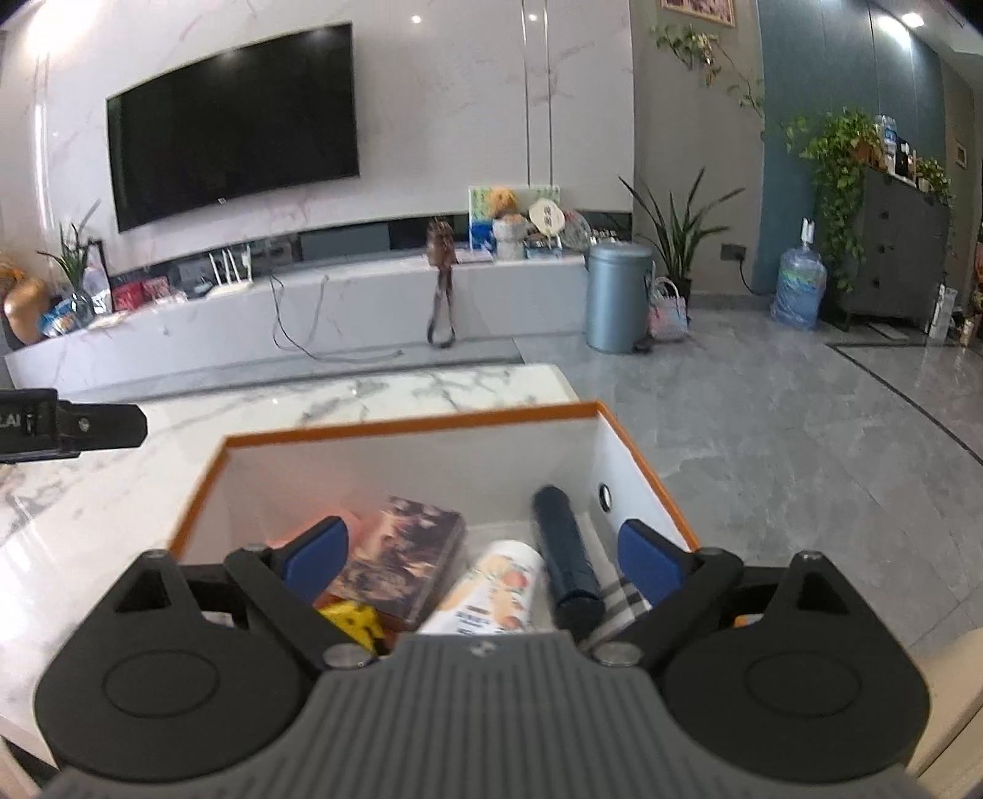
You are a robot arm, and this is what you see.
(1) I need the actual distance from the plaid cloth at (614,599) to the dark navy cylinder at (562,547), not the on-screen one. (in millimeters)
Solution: 50 millimetres
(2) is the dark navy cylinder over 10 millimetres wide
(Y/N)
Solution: Y
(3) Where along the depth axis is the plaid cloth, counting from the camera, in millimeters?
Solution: 258 millimetres
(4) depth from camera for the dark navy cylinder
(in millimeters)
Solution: 288 millimetres
